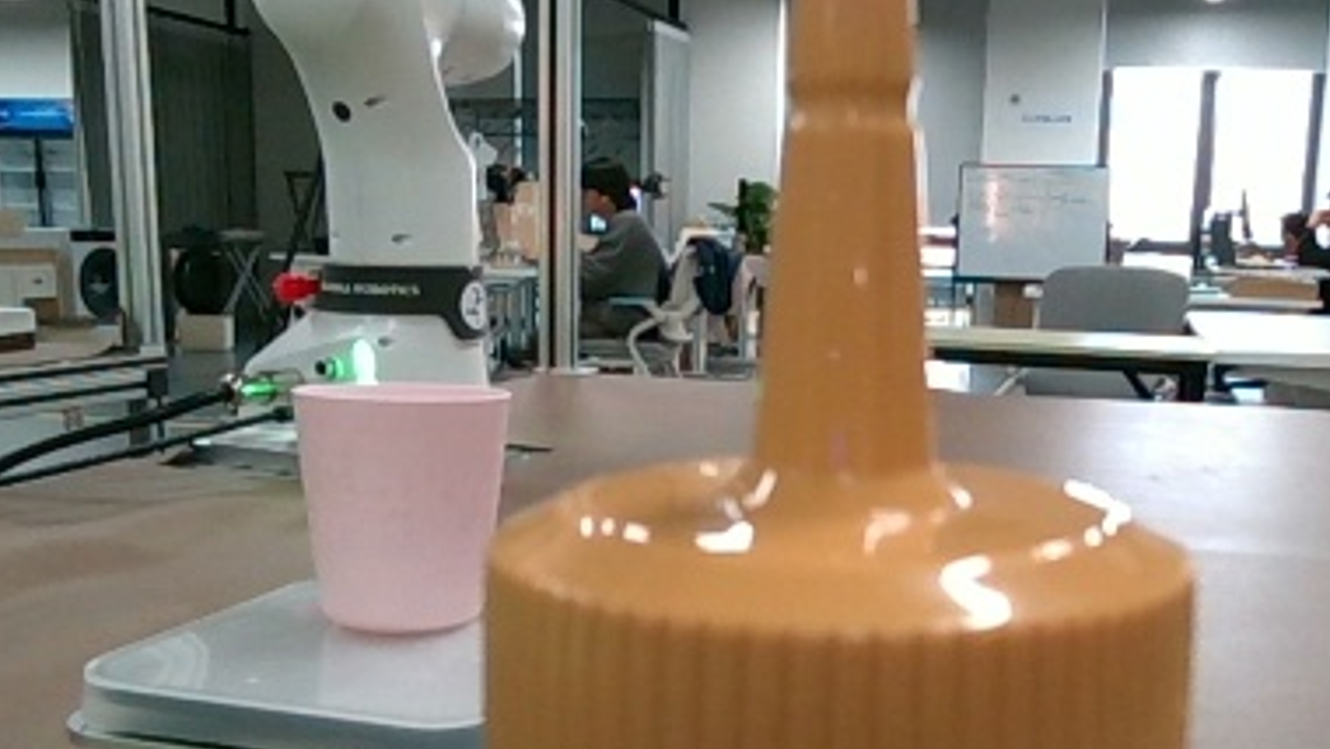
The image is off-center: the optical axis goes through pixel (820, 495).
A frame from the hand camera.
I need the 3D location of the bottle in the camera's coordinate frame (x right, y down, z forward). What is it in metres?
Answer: [0.001, 0.012, 0.082]
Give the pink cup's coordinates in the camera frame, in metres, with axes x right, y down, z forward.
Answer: [-0.142, -0.013, 0.452]
